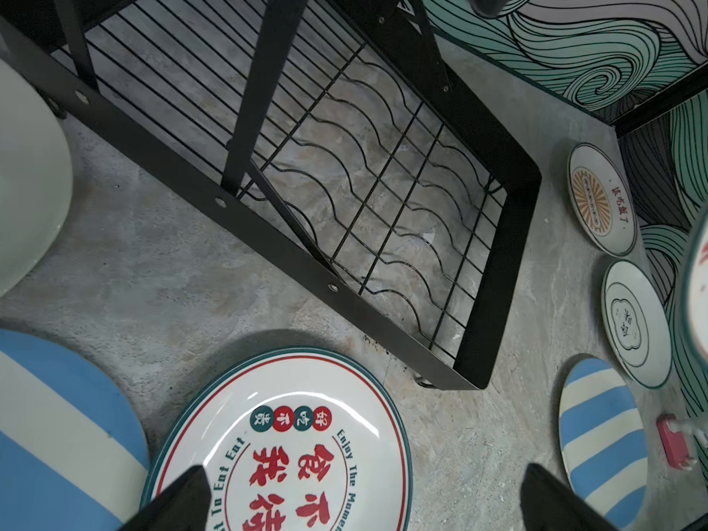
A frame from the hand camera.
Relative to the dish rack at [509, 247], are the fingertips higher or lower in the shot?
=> Lower
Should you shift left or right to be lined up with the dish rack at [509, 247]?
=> Right
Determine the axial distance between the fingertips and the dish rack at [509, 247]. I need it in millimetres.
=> 283 mm
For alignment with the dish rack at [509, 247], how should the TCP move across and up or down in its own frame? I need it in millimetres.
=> 167 mm to the right, 33 mm down
